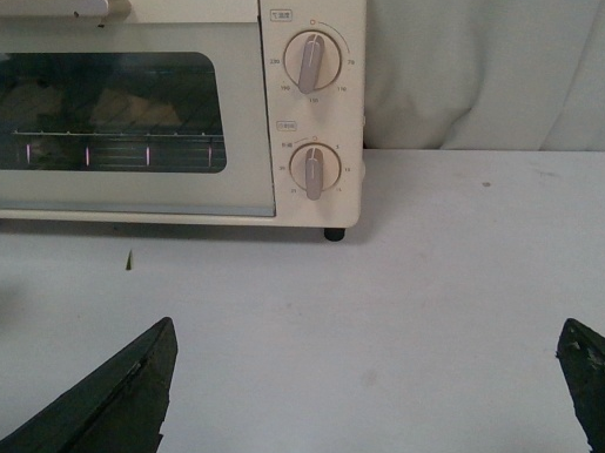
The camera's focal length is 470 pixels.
Q1. hey which is further back, the grey curtain at pixel (506, 42) or the point at (290, 79)
A1. the grey curtain at pixel (506, 42)

Q2. What's the range from the camera to the point at (593, 423)?
A2. approx. 8.6 centimetres

Q3. From where the camera is, is the point at (214, 437) the more distant one compared to the point at (432, 293)?
A3. no

Q4. What is the distance between the camera and the point at (64, 274)?
A4. approx. 36.1 centimetres

Q5. Looking at this photo, what's the depth of the point at (377, 232)?
A5. approx. 40.0 centimetres

Q6. How far is the point at (290, 79) located from the grey curtain at pixel (506, 42)?
A6. approx. 27.7 centimetres

Q7. How far does the camera sit from the point at (310, 33)?
A7. approx. 28.0 centimetres

